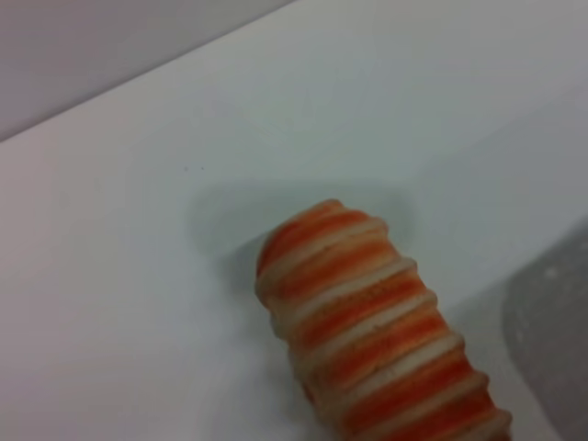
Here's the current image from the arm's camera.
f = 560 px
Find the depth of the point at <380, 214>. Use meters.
Approximately 0.267 m.
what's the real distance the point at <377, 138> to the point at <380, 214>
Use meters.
Straight line: 0.042 m.
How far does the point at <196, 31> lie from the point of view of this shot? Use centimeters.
That's 30.1 cm.
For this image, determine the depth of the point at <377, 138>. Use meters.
I'd say 0.283 m.
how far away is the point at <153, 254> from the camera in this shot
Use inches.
About 10.6 in from the camera.
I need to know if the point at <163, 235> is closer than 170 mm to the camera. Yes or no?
no
